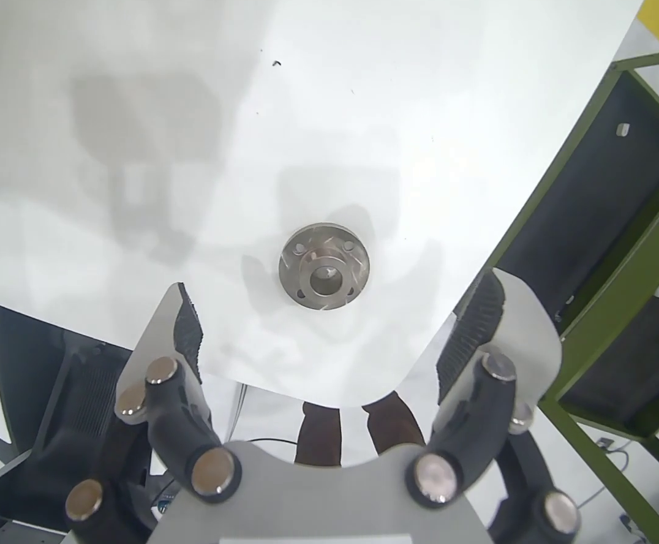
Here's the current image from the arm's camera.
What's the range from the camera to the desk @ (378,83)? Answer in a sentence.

It's about 15.2 centimetres away.

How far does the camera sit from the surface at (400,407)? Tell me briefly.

Depth: 79.0 centimetres.

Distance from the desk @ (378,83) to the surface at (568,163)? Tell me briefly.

Approximately 80.7 centimetres.

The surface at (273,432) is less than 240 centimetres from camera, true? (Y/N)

Y

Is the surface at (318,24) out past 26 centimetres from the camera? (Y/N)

N

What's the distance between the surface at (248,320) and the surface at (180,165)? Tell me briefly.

Close to 10.4 centimetres.

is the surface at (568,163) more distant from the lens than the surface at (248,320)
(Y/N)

Y

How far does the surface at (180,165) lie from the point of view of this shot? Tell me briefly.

16.1 centimetres from the camera.

